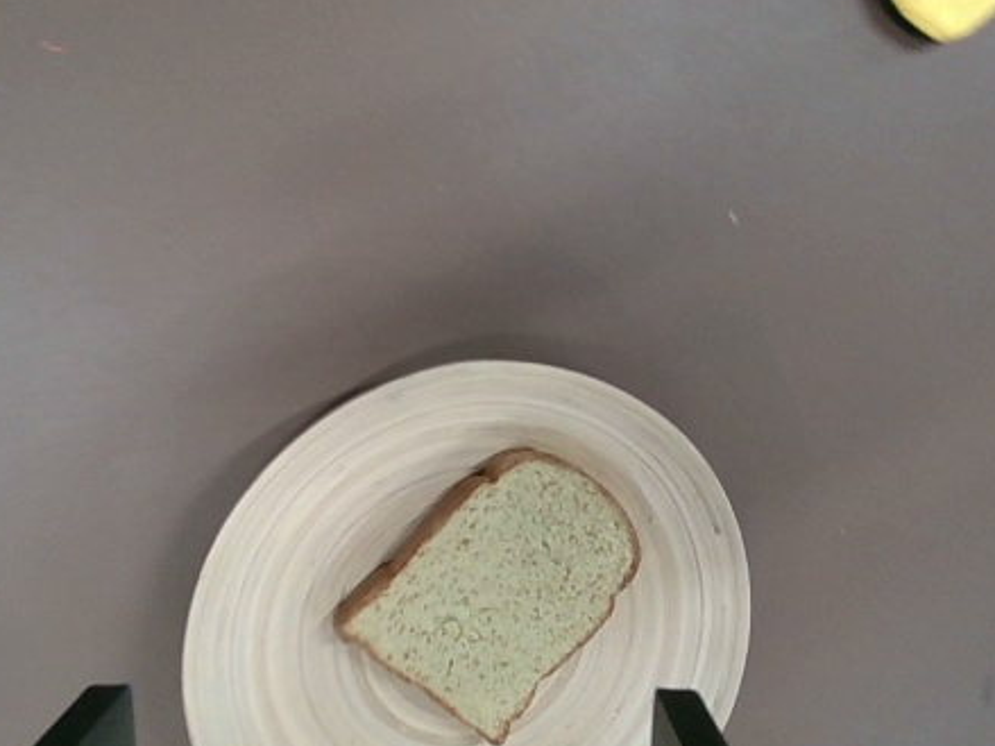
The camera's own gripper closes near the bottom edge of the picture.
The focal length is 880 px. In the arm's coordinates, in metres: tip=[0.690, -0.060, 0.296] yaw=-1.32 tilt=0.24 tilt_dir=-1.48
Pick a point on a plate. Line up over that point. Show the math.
Plate: pixel (286, 719)
Going straight down, the gripper lands at: (298, 472)
Error right in the picture ≈ -0.011 m
Error up in the picture ≈ -0.132 m
Picture right, in the arm's axes = (cos(yaw), sin(yaw)) = (cos(-1.32), sin(-1.32)) = (0.248, -0.969)
Picture up, in the arm's axes = (-sin(yaw), cos(yaw)) = (0.969, 0.248)
Move = error right × picture right + error up × picture up = -0.011 × (0.248, -0.969) + (-0.132) × (0.969, 0.248) = (-0.131, -0.022) m
New position = tip + move = (0.690, -0.060) + (-0.131, -0.022) = (0.559, -0.082) m
Distance to move = √((-0.131)² + (-0.022)²) = 0.133 m
Lined up before the move (within 0.02 m)? 0.133 ≥ 0.02, so no
